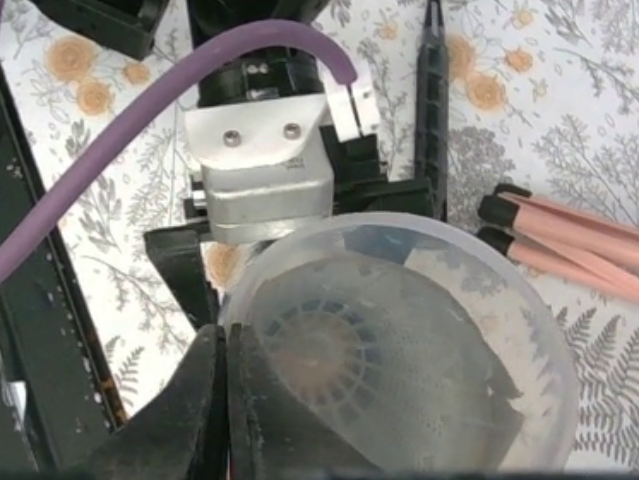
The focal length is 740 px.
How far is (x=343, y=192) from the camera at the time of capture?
265mm

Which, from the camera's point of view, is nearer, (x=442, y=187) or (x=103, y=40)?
(x=103, y=40)

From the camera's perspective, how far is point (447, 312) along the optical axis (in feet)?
0.577

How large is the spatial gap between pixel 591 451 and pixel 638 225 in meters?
0.172

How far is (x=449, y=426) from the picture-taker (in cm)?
17.2

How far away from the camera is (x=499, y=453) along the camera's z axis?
0.560 feet

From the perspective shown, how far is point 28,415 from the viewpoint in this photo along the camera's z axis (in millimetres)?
519

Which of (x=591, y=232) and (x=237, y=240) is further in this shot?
(x=591, y=232)

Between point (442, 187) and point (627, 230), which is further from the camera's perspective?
point (442, 187)

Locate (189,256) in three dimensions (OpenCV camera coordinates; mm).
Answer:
(-57, 7, 315)

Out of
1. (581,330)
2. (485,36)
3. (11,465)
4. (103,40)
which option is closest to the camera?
(103,40)

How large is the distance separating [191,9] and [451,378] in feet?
0.695

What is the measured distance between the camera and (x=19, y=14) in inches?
23.26

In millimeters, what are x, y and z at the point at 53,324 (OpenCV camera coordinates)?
(-199, 63, 534)

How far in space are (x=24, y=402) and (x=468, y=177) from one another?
0.373 meters

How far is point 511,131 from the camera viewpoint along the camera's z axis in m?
0.596

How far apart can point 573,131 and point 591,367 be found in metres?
0.181

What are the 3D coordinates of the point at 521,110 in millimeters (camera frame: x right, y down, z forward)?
(155, -101, 600)

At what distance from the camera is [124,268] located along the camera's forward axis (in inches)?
21.64

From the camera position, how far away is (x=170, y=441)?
8.4cm

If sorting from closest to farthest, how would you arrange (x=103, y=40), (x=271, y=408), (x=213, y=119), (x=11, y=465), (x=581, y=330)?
1. (x=271, y=408)
2. (x=213, y=119)
3. (x=103, y=40)
4. (x=11, y=465)
5. (x=581, y=330)

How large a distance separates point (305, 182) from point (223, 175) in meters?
0.027

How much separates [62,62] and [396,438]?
20.01 inches
